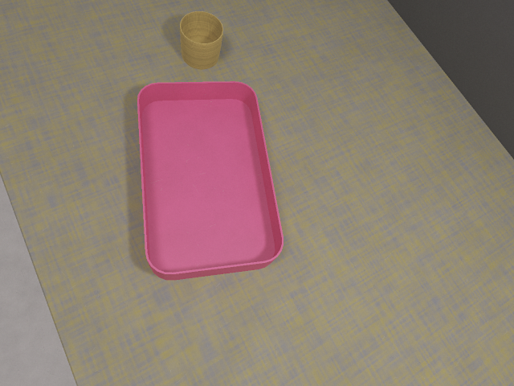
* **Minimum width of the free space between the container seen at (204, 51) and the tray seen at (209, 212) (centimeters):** 6 centimeters
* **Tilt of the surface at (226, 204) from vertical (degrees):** 90°
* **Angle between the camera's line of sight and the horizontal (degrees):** 65°
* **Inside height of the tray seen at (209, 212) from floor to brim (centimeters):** 5 centimeters
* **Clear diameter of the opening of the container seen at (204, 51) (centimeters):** 7 centimeters
